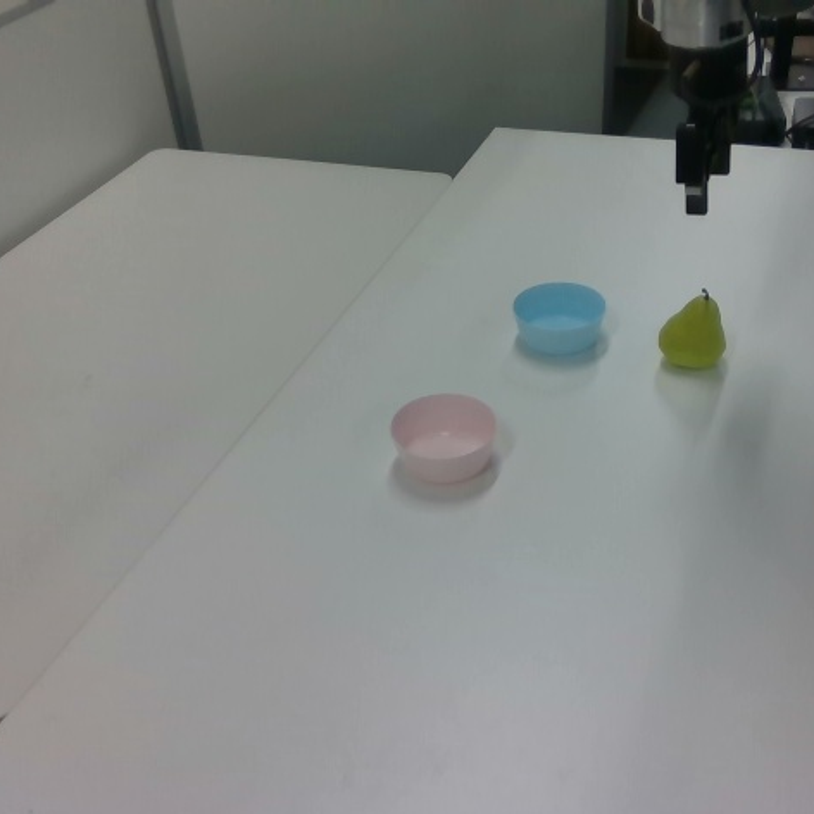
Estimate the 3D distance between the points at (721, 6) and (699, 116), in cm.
10.8
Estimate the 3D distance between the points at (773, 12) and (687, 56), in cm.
14.3
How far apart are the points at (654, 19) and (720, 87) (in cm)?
9.7
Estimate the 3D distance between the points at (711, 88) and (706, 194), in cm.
10.5
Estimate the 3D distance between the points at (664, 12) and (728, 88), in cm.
9.5
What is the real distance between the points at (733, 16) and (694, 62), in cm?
5.6
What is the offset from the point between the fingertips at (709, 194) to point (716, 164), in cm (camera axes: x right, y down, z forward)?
1.4, -3.7, 2.3
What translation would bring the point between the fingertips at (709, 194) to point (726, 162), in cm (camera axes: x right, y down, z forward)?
2.3, -3.7, 1.7
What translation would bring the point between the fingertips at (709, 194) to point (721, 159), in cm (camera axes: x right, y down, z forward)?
1.7, -4.1, 1.7
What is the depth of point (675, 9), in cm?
97.8
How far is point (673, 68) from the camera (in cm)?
102.8
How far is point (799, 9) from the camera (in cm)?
86.3
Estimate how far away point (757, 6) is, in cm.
87.0
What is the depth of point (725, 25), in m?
0.97
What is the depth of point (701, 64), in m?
1.02
